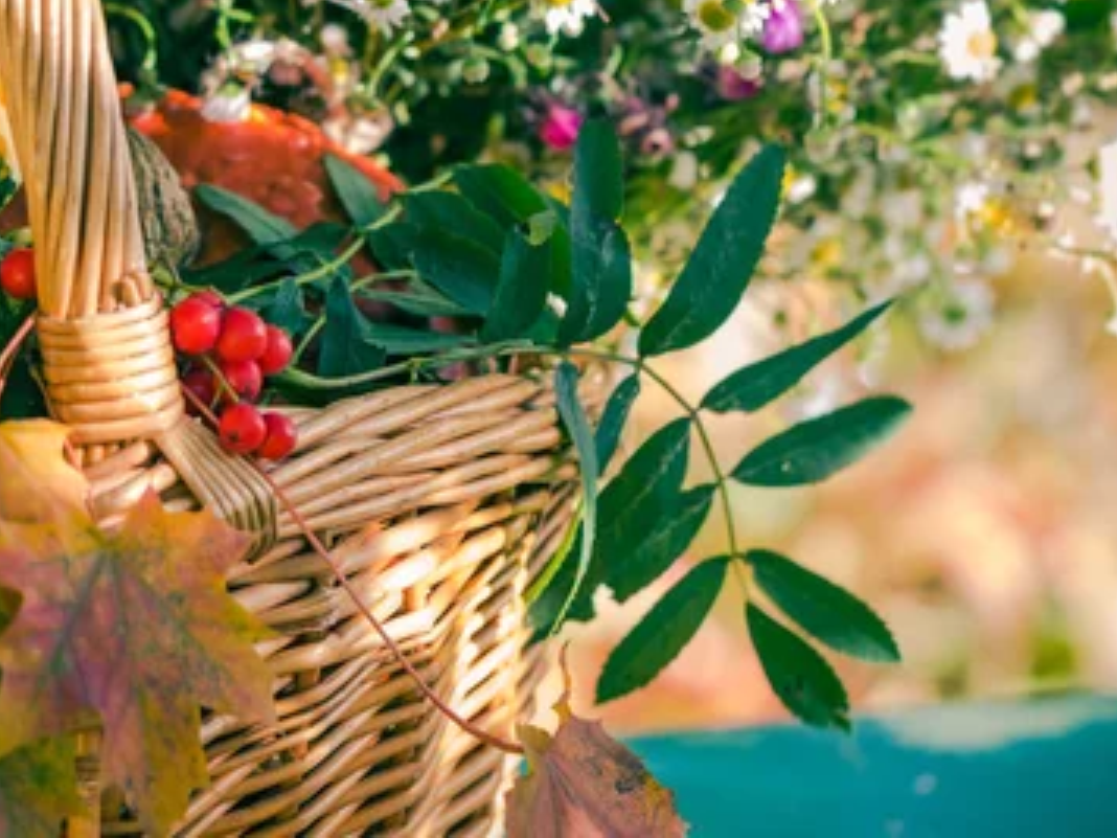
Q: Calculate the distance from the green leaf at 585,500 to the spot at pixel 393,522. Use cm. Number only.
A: 3.6
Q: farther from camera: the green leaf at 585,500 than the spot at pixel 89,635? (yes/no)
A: Yes.
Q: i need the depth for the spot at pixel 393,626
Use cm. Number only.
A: 53.5
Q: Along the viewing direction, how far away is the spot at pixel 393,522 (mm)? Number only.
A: 537
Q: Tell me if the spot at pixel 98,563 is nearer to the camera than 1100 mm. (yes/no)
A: Yes.
